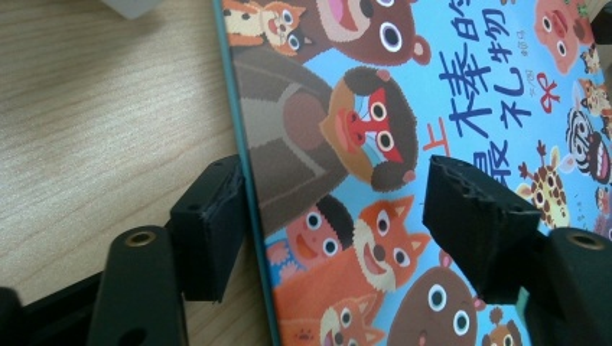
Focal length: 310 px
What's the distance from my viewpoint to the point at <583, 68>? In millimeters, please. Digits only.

200

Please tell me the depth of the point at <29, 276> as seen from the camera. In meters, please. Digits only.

0.080

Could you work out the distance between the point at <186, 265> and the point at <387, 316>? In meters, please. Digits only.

0.065

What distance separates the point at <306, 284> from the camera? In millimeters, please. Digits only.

88

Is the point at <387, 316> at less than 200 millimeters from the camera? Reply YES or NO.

YES.

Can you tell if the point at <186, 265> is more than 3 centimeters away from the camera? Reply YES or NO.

YES.

